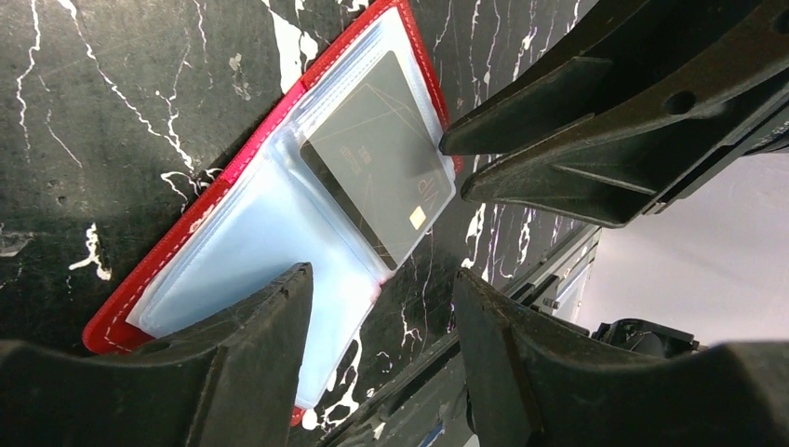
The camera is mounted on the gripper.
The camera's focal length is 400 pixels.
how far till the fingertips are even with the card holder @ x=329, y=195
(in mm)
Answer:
approximately 23mm
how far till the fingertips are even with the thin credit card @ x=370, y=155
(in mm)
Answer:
approximately 40mm
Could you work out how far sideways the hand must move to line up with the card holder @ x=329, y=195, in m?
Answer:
0.019m to the left
